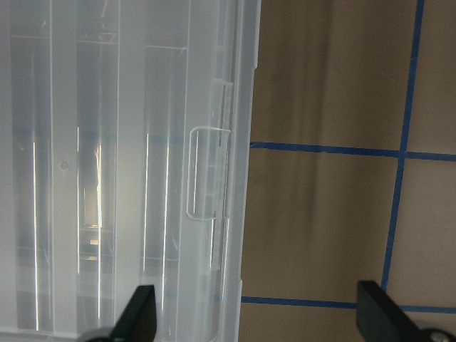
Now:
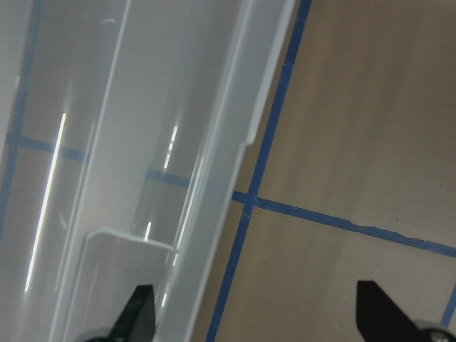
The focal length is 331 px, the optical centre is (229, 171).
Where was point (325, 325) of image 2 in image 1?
out of view
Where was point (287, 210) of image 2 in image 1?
[428, 157]
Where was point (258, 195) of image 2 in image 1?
[406, 150]
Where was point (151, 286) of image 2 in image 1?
on the gripper
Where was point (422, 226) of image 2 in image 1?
out of view
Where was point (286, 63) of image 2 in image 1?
[413, 58]
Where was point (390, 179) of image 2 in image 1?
out of view
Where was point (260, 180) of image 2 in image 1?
[406, 140]
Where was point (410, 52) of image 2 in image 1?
out of view
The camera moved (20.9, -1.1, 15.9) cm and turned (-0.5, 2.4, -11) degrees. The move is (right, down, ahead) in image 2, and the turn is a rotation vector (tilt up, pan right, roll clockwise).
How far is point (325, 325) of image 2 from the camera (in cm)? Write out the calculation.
Same point in image 1: out of view, so can't triangulate
Depth ≈ 35.0 cm
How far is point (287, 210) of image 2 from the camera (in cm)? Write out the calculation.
Same point in image 1: (428, 157)
Lens distortion: small
Without the rotation = (428, 157) rotated by (0.5, -2.4, 11) degrees = (409, 191)
Disparity in x = 409 - 287 = 122 px
Pixels from centre = 409 - 229 = 180 px
Depth = (focal length × move right - pixels from centre × move ahead) / disparity = (331 × 20.9 - 180 × 15.9) / 122 = (6917.9 - 2862) / 122 = 4055.9 / 122 = 33.2 cm
